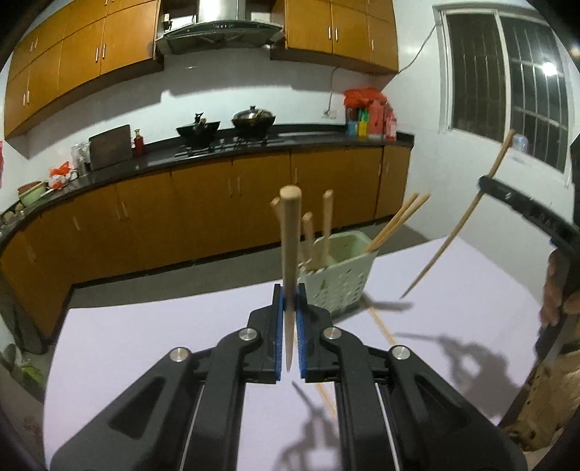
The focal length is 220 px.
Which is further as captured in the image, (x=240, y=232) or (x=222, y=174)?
(x=240, y=232)

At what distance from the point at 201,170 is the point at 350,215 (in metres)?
1.24

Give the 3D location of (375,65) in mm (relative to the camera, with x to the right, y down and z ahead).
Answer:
(787, -1574, 1483)

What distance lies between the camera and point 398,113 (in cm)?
177.3

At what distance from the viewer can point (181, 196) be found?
4.147 feet

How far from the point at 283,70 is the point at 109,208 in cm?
178.6

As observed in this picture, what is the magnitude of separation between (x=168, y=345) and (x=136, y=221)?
121.5 cm

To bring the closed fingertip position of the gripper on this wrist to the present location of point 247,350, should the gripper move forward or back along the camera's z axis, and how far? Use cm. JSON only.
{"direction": "back", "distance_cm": 5.7}

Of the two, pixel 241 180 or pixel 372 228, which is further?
pixel 372 228

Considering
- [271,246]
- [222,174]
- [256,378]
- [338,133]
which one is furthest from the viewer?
[338,133]

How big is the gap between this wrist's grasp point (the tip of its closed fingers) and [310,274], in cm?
16.9

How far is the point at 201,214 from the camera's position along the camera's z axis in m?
1.37

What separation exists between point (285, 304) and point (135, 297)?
1552 millimetres

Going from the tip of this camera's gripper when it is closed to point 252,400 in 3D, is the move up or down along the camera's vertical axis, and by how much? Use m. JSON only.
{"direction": "down", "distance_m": 0.205}

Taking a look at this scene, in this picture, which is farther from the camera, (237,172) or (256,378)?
(237,172)

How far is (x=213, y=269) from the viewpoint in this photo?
4.943ft

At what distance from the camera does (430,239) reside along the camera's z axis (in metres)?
1.81

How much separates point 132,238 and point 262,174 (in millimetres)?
995

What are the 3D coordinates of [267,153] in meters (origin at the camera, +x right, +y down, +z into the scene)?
(-0.144, -0.533, 1.348)

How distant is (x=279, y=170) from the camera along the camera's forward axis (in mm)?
1432

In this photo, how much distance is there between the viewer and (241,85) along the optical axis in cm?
153.2

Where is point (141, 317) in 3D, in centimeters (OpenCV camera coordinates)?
(-31.2, 17.0, 37.1)

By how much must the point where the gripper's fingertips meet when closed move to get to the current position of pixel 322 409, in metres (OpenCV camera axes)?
(0.047, 0.212, 0.115)

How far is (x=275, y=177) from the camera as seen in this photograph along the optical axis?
1449 millimetres

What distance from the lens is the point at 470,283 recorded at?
1.454ft

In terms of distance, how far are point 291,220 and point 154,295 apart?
4.992ft

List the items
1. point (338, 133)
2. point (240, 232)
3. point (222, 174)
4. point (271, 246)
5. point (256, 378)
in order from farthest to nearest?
point (338, 133) → point (271, 246) → point (240, 232) → point (222, 174) → point (256, 378)
